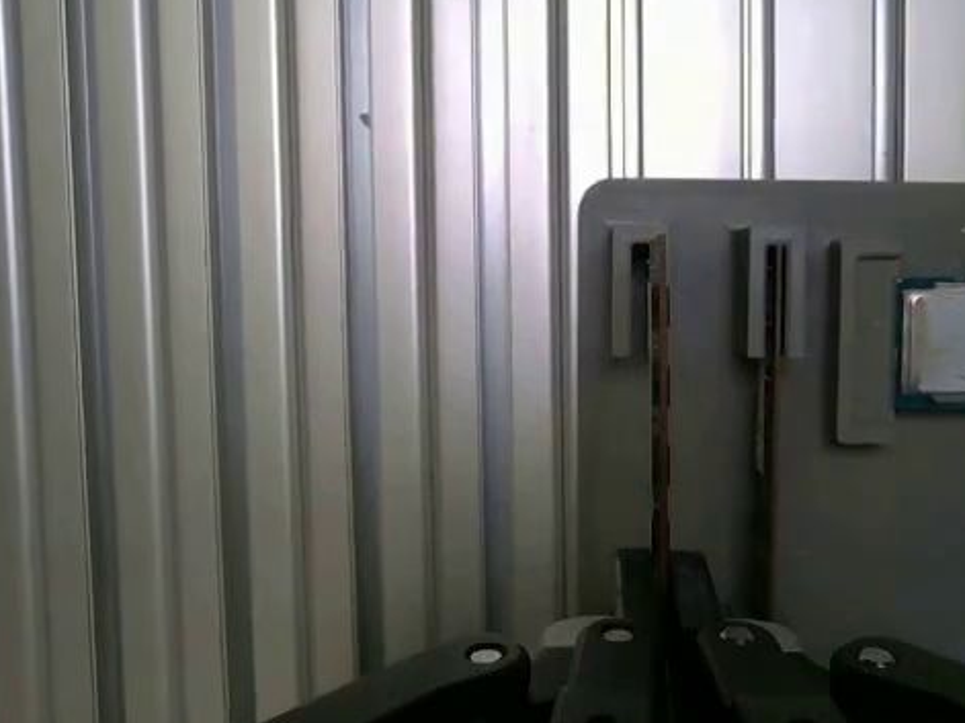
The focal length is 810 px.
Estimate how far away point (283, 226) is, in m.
0.238
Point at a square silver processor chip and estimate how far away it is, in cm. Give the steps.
Location: (957, 324)
Edge pixels: (959, 283), (959, 398)
Span in pixels = 398 - 283 = 115 px
Real span: about 3.2 cm
Distance from the camera = focal length * real span / span in pixels = 810 * 3.2 / 115 = 22.5 cm
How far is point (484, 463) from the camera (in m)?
0.244
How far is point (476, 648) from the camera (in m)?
0.107
